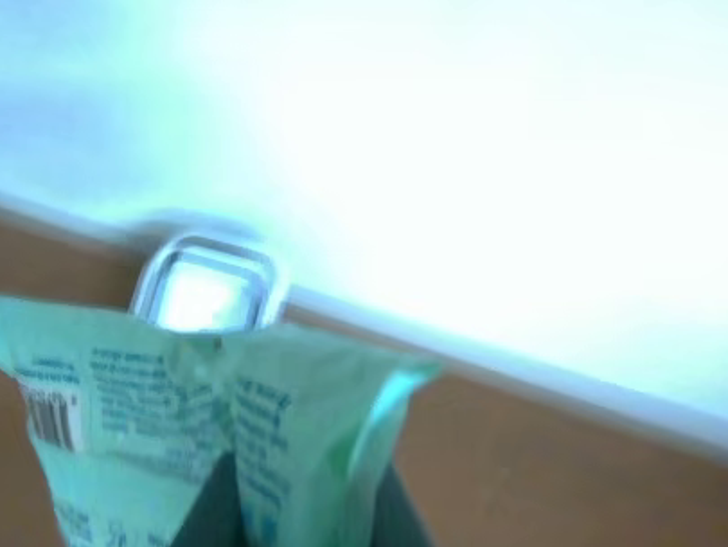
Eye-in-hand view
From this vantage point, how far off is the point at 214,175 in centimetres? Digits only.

37.7

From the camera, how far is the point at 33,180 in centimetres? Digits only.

42.0

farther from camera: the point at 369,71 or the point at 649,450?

point at 649,450

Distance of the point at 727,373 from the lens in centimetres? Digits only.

45.1

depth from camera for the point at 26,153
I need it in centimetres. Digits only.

39.4

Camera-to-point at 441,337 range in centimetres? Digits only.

49.6

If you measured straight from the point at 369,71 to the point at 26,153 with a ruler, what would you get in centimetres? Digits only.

26.7

